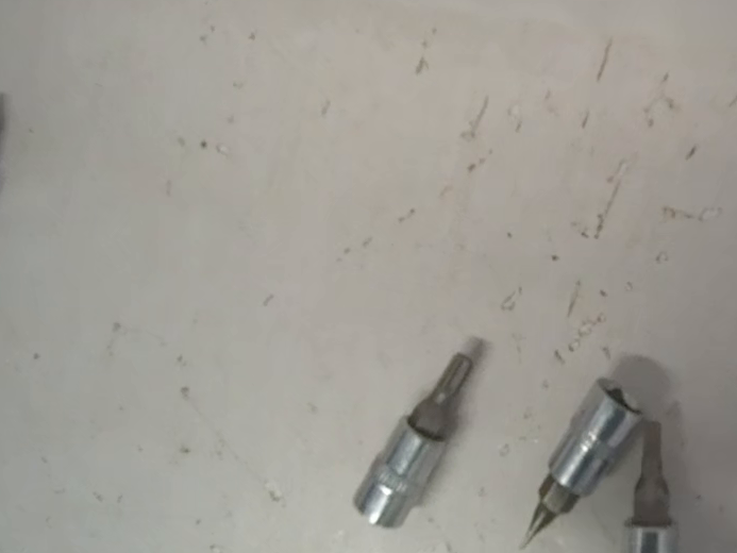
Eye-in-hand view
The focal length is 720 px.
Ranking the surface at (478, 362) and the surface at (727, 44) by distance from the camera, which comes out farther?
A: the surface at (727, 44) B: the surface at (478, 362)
B
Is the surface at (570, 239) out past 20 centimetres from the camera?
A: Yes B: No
B
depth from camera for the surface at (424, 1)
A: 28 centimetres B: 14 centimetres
B
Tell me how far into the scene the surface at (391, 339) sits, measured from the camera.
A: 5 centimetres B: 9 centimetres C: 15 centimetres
C
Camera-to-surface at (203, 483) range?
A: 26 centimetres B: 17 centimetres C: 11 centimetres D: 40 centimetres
B
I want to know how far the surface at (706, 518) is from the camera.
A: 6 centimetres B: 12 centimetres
B
